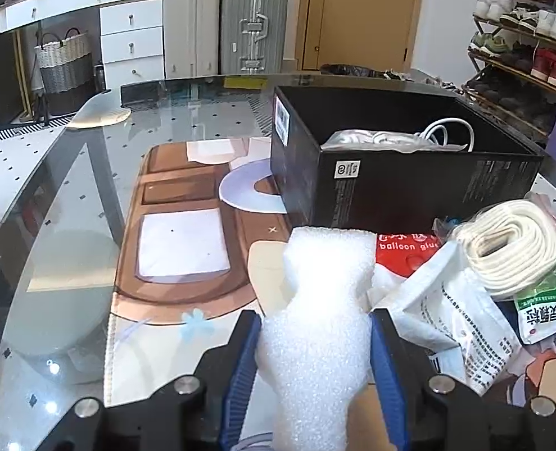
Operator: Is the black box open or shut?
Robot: The black box is open at the top.
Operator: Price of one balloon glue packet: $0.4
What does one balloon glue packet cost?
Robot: One balloon glue packet costs $0.4.
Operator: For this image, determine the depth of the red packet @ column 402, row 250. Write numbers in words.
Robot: seven inches
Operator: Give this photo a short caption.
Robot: A gripper reaches around a white foam shape on a glass table beside a black box and craft supplies.
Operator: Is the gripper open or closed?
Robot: Open, around the white foam
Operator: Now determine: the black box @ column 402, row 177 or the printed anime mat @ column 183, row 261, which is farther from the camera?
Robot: the printed anime mat
